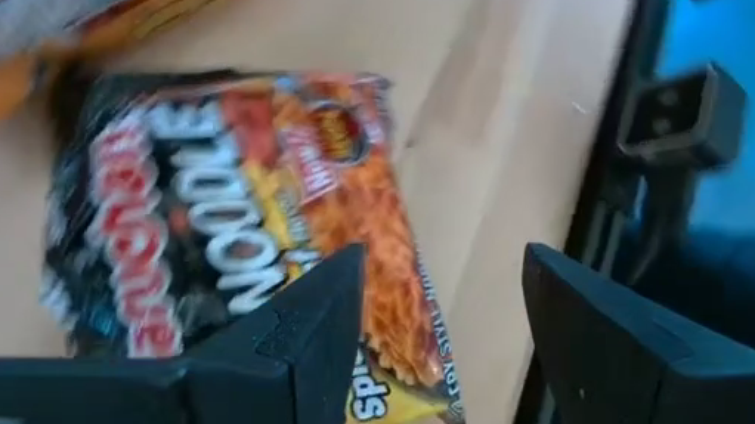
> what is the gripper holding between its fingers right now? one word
nothing
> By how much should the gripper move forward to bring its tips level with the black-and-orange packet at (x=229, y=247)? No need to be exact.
29 millimetres
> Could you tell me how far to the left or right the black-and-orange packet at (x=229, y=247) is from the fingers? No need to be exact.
left 60 millimetres
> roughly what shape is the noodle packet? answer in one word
rectangular
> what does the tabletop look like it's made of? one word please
wood
